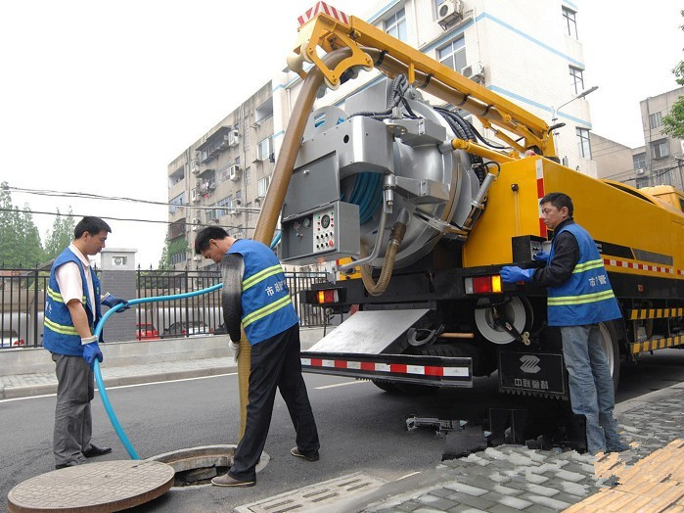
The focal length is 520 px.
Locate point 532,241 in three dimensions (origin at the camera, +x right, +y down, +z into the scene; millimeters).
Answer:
(1547, -124, 4184)

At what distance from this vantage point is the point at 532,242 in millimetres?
4180

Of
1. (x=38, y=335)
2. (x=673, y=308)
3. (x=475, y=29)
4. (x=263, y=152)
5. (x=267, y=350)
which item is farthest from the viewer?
(x=263, y=152)

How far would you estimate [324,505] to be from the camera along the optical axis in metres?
2.74

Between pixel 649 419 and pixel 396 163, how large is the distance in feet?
9.39

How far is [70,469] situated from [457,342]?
3.16 meters

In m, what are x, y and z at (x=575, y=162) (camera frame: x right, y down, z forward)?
(10.17, -4.11, 22.42)

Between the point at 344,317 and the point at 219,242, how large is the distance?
2.49 m

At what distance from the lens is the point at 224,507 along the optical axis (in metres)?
2.89

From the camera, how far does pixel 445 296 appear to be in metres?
4.37

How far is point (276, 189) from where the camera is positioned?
4030mm

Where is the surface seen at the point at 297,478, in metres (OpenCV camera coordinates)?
(-0.29, 1.45, 3.38)

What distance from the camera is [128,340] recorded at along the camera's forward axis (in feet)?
35.7

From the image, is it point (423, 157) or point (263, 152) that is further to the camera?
point (263, 152)

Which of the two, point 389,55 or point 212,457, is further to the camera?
point 389,55

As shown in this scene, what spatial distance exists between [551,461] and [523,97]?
20251 mm

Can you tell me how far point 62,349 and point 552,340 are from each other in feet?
12.2

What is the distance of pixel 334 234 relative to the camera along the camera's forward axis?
3780mm

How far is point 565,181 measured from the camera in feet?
14.5

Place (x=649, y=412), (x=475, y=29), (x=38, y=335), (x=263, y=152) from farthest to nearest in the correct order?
(x=263, y=152), (x=475, y=29), (x=38, y=335), (x=649, y=412)

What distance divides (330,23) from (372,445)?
11.4 ft

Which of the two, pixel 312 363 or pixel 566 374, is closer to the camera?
pixel 566 374

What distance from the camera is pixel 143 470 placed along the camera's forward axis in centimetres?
319
